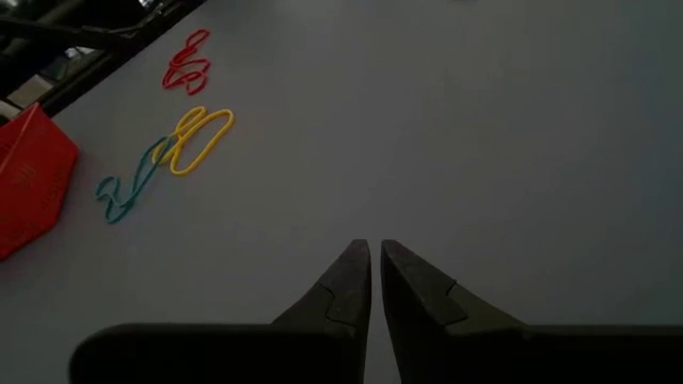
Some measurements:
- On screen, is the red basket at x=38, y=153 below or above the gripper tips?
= above
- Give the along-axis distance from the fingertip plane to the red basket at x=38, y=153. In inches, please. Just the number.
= 9
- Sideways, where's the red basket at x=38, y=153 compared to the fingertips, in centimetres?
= 31 to the left
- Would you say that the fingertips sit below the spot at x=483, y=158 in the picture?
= yes
